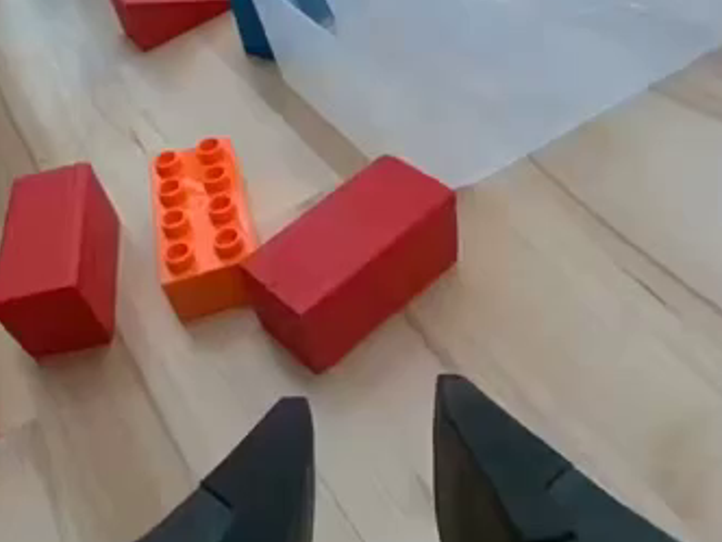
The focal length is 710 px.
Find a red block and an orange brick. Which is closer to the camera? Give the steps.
Red block: pixel (340, 271), depth ≈ 19.4 cm
Orange brick: pixel (205, 227), depth ≈ 23.2 cm
Compare the depths: 19.4 < 23.2
Answer: red block
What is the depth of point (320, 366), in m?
0.205
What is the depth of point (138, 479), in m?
0.200
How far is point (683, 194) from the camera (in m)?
0.218
